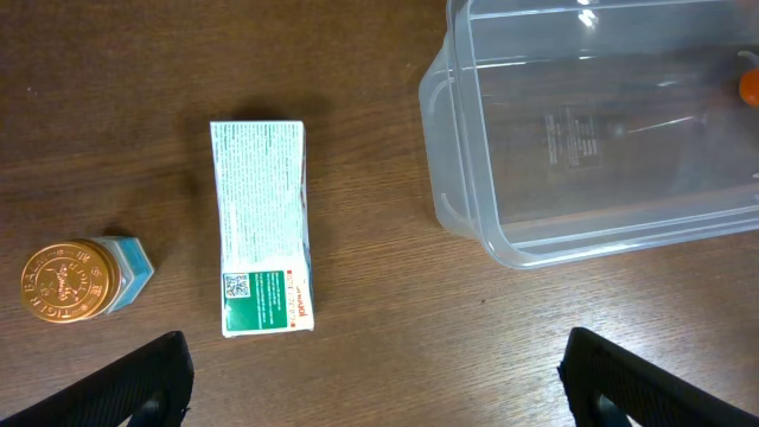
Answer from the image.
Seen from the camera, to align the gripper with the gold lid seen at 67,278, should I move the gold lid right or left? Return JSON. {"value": "right"}
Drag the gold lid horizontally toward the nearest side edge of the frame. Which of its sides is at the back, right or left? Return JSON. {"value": "right"}
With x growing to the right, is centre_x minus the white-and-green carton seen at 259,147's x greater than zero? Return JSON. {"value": "yes"}
